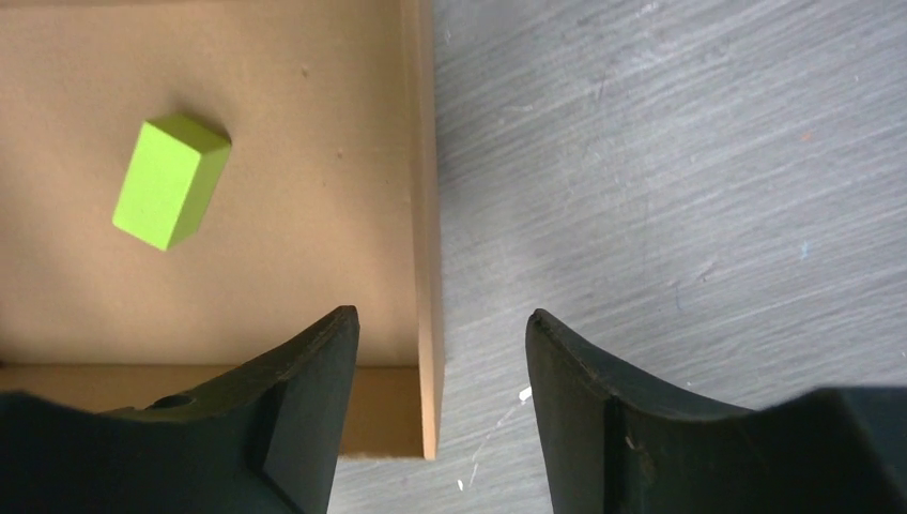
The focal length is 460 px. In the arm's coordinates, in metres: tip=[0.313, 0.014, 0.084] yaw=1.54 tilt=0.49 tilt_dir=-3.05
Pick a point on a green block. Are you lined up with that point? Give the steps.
Green block: pixel (181, 154)
Where the gripper would land: (446, 268)
Offset right in the picture: about -0.104 m
Offset up in the picture: about 0.045 m
Picture right, in the arm's axes = (cos(yaw), sin(yaw)) = (cos(1.54), sin(1.54)) = (0.031, 1.000)
Picture up, in the arm's axes = (-sin(yaw), cos(yaw)) = (-1.000, 0.031)
Move = offset right * picture right + offset up * picture up = -0.104 * (0.031, 1.000) + 0.045 * (-1.000, 0.031) = (-0.048, -0.103) m
Target = tip + move = (0.313, 0.014) + (-0.048, -0.103) = (0.265, -0.089) m
Length of the move = sqrt((-0.048)^2 + (-0.103)^2) = 0.114 m
Lined up (within 0.02 m)? 0.114 >= 0.02, so no
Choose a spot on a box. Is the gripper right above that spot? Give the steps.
Box: pixel (131, 320)
Where the gripper would land: (446, 268)
Offset right in the picture: about -0.171 m
Offset up in the picture: about -0.047 m
Picture right, in the arm's axes = (cos(yaw), sin(yaw)) = (cos(1.54), sin(1.54)) = (0.031, 1.000)
Picture up, in the arm's axes = (-sin(yaw), cos(yaw)) = (-1.000, 0.031)
Move = offset right * picture right + offset up * picture up = -0.171 * (0.031, 1.000) + (-0.047) * (-1.000, 0.031) = (0.042, -0.172) m
Target = tip + move = (0.313, 0.014) + (0.042, -0.172) = (0.355, -0.158) m
Length of the move = sqrt(0.042^2 + (-0.172)^2) = 0.177 m
Lined up (within 0.02 m)? 0.177 >= 0.02, so no
